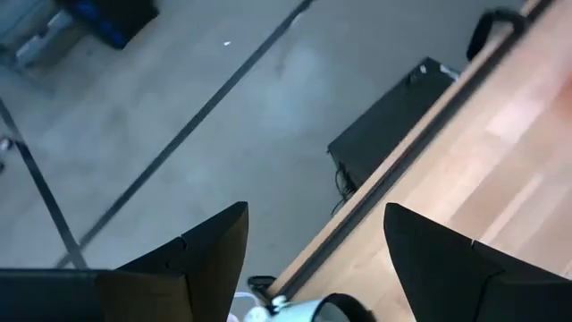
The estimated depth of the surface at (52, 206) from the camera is 1.93 metres.
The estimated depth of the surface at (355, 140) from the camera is 0.93 metres.
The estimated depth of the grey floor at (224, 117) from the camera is 1.78 metres.
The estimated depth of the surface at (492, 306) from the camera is 0.06 metres.
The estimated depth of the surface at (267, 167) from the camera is 1.56 metres.
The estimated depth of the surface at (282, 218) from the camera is 1.43 metres.
